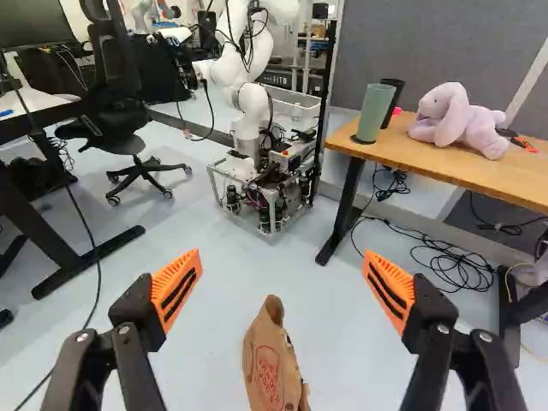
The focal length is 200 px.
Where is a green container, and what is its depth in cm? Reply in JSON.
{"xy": [379, 94], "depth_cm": 60.9}
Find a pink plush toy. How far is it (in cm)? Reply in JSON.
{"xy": [448, 119], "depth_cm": 61.8}
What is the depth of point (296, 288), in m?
1.057
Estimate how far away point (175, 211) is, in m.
1.524
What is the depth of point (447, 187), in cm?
112.0
